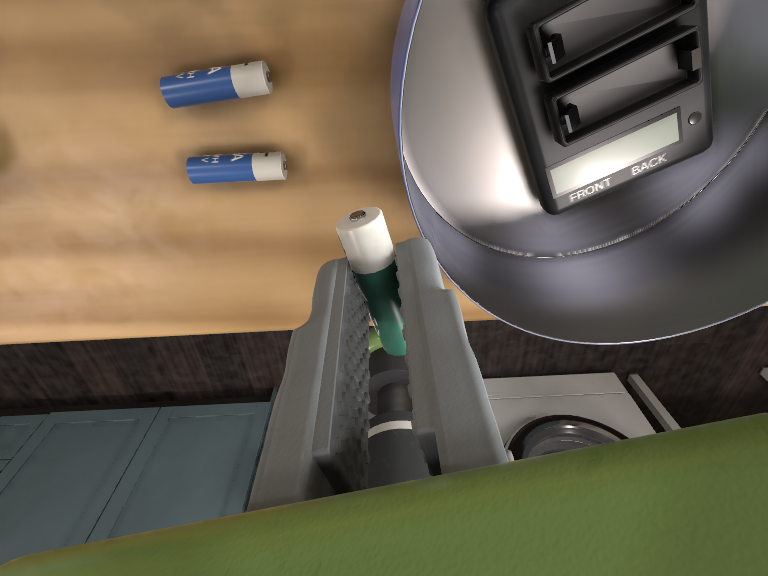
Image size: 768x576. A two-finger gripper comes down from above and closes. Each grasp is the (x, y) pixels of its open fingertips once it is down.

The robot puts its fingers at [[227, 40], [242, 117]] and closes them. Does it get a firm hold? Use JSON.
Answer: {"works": true}

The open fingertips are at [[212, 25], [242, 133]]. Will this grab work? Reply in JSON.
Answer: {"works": true}

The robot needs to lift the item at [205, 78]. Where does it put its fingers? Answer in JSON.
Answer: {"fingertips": [[206, 39], [234, 123]]}

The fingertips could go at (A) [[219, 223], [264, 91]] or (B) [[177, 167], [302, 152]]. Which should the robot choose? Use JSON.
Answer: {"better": "B", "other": "blocked"}

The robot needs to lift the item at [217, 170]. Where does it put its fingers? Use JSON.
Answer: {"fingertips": [[232, 129], [249, 197]]}

